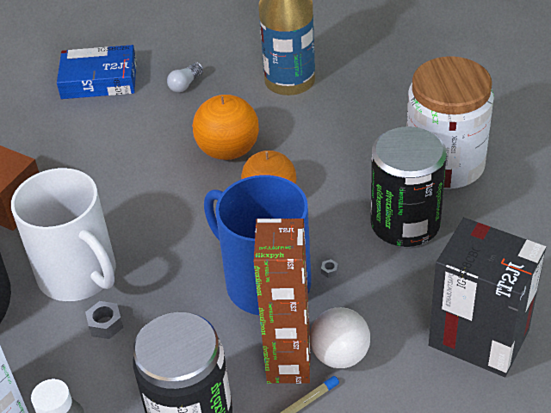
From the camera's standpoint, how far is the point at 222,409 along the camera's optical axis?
88.9cm

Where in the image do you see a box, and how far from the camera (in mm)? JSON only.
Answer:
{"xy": [96, 71], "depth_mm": 1255}

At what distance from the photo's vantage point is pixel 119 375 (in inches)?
38.07

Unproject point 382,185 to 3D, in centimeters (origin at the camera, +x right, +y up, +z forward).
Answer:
(10.7, 2.1, 100.7)

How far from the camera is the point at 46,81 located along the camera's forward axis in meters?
1.292

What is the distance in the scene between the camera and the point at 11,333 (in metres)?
1.010

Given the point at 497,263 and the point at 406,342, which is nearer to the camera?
the point at 497,263

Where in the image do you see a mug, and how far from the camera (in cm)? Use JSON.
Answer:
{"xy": [69, 243], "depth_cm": 97.6}

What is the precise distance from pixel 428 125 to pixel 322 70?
25.8cm

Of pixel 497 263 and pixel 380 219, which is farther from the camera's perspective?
pixel 380 219

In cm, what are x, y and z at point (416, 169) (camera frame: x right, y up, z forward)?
(13.7, 3.6, 98.3)

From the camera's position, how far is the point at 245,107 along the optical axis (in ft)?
3.726

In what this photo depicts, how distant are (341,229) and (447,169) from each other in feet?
0.431

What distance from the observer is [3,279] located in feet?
3.336

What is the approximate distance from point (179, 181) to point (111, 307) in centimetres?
20.1

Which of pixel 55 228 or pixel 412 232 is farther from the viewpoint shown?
pixel 412 232

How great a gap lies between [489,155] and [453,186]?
0.247ft

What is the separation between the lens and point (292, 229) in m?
0.846

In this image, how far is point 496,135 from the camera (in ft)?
3.849
